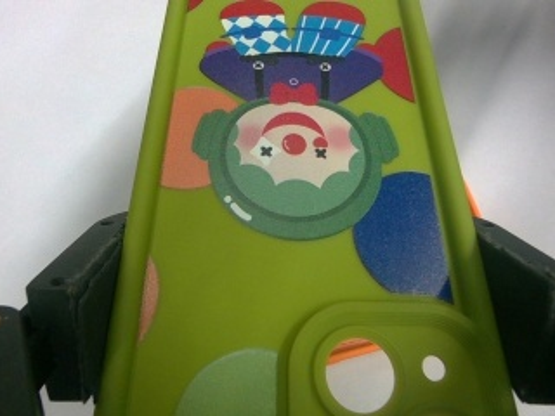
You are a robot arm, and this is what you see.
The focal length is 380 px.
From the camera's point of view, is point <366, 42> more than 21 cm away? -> no
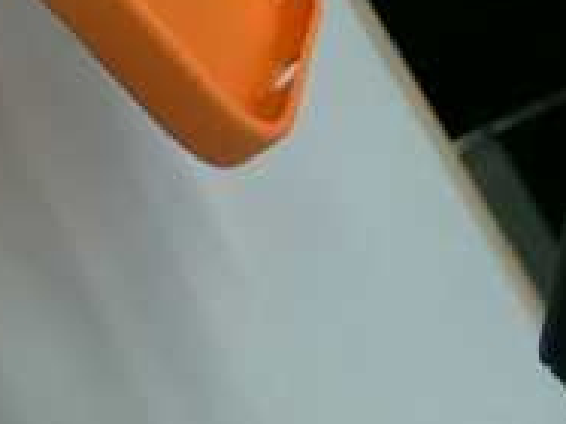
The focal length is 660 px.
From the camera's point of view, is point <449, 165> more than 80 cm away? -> no
